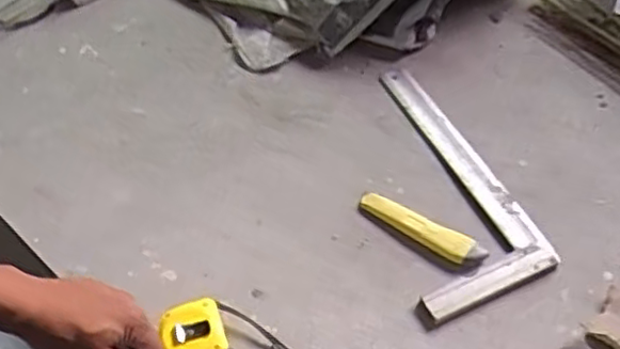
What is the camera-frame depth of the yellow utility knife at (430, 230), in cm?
79.6
